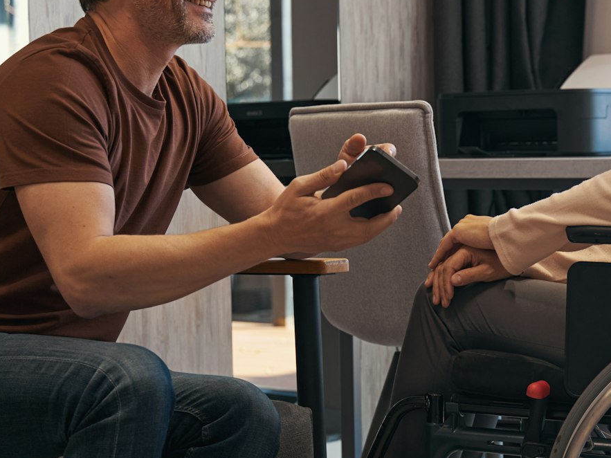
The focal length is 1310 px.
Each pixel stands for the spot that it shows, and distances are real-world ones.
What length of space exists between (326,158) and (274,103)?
71 centimetres

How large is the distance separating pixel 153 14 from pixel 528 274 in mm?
644

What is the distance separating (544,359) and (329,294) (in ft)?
2.81

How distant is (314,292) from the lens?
2117 mm

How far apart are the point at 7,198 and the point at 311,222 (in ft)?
1.40

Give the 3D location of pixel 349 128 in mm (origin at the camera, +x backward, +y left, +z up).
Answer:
(-2359, -79, 181)

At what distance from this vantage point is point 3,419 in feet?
5.42

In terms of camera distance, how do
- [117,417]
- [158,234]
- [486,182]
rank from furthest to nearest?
[486,182] → [158,234] → [117,417]

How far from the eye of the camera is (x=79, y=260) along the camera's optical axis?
1649 millimetres

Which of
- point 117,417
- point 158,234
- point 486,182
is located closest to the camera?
point 117,417

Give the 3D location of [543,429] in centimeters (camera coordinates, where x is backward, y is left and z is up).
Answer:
(-168, -31, -26)

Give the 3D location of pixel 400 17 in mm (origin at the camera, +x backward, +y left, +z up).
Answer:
(-3604, -261, 579)

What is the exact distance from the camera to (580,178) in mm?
2826

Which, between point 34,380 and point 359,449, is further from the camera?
point 359,449

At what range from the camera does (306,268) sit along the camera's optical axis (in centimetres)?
206

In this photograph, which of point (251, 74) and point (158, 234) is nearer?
point (158, 234)

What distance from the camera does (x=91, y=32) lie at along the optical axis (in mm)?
1896

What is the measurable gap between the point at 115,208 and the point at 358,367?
5.63ft

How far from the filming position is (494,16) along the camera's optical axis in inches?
142

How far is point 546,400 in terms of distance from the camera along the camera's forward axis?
1693mm

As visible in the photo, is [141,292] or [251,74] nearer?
[141,292]

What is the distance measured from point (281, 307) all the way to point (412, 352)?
4.78 ft

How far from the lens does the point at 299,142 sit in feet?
8.04
